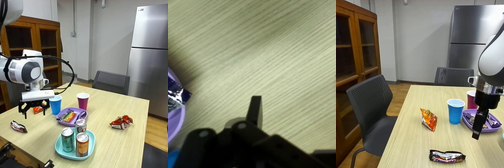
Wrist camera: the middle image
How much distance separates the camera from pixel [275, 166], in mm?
around 85 millimeters

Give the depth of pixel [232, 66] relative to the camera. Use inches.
around 10.3 inches

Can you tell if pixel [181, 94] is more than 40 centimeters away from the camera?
no

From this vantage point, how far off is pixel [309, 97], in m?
around 0.272 meters

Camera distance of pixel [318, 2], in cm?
around 22.8 centimeters

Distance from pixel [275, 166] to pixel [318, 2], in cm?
around 19.7 centimeters

